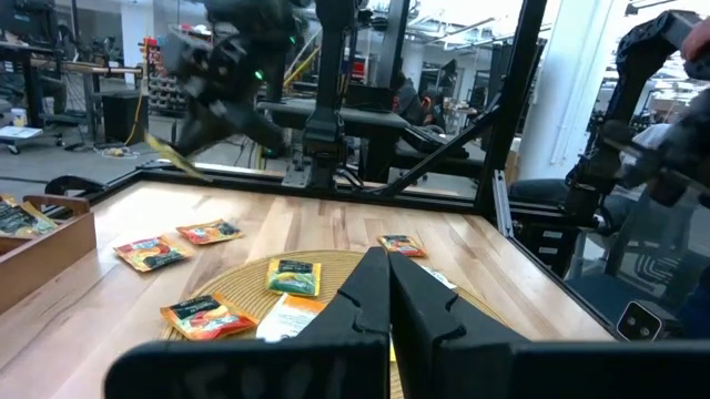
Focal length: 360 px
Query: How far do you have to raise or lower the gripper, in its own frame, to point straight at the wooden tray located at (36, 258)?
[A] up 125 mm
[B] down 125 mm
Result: B
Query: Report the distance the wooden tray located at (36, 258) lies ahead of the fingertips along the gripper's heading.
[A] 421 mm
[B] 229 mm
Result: B
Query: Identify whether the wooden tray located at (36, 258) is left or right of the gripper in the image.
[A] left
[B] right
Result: A
